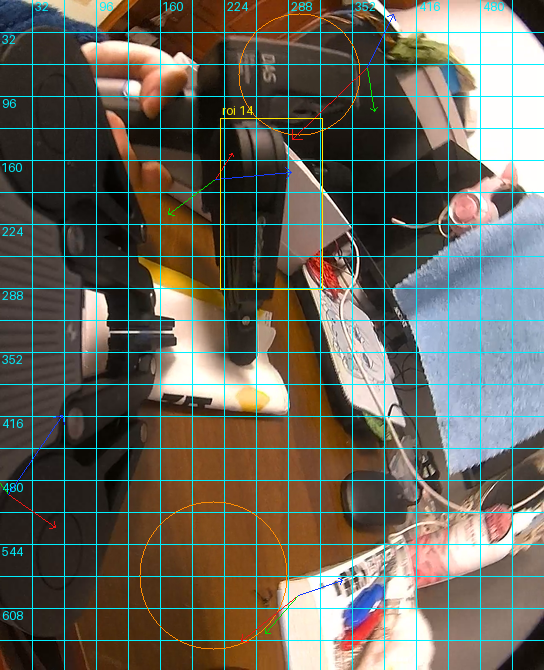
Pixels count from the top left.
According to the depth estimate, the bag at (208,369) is 18.5 centimetres from the camera.
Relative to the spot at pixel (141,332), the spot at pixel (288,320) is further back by 24.3 centimetres.
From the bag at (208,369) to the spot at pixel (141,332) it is 8.7 centimetres.
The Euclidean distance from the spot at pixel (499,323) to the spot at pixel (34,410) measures 51.5 centimetres.
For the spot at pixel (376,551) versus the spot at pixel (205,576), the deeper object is the spot at pixel (376,551).
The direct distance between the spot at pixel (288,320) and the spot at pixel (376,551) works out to 25.4 centimetres.
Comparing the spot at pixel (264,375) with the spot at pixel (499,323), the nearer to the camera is the spot at pixel (264,375).
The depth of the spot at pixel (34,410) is 4.3 centimetres.
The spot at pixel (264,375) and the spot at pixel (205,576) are 13.9 centimetres apart.
